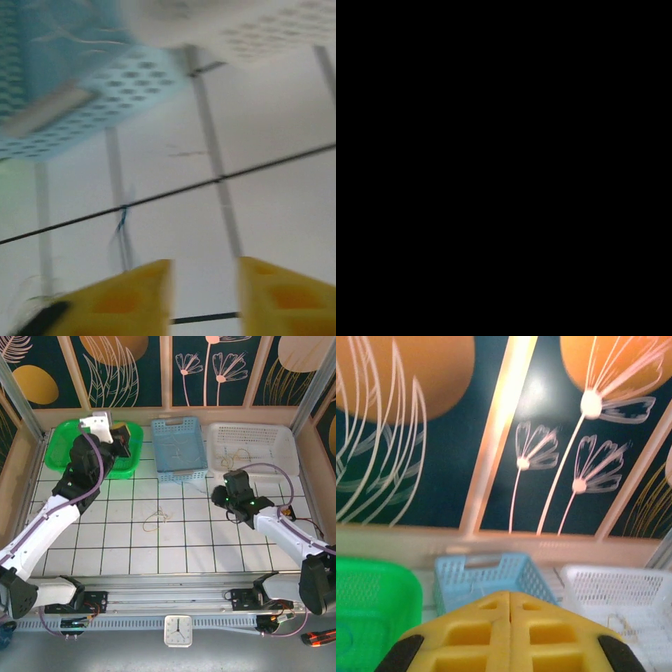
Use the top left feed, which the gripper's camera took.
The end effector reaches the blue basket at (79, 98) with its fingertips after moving 3.4 inches left, 1.2 inches up and 5.1 inches forward.
